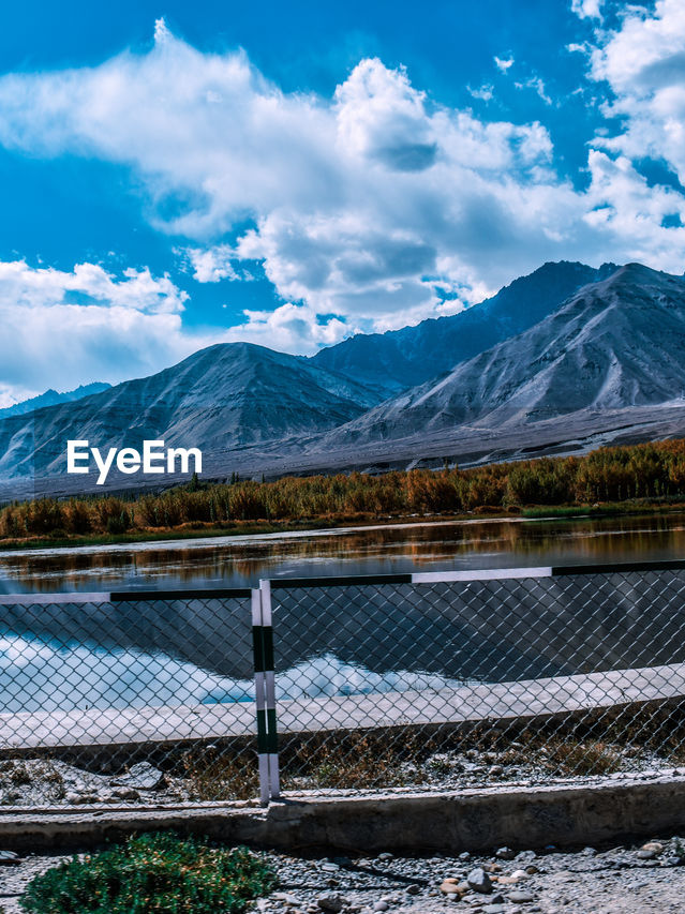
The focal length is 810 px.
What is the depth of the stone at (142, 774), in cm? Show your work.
Endpoints: (114, 780), (164, 776)
Real size ≈ 35.3 cm
Size in the image = √((164 − 114)² + (780 − 776)²) = 50 px
Distance from the camera = focal length × real size / size in the image = 810 × 35.3 / 50 = 571.9 cm
